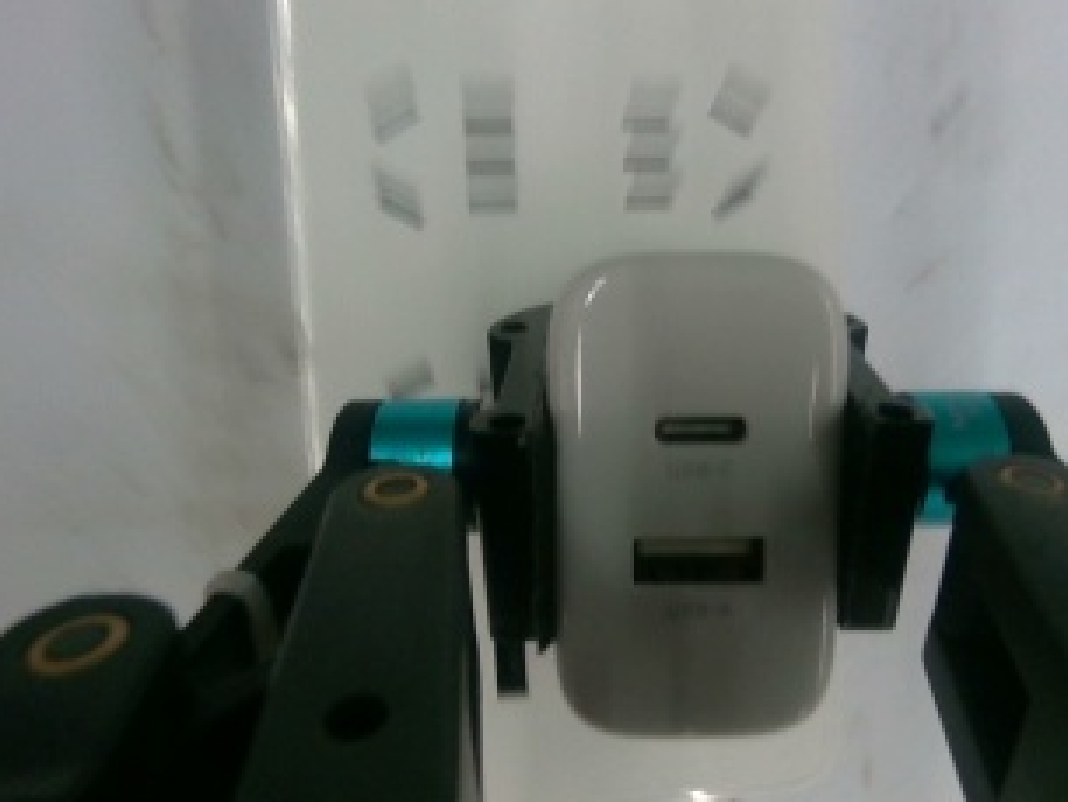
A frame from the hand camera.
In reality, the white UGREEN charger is 3cm wide.
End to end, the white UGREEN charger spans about 6cm.
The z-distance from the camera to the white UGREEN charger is 9cm.
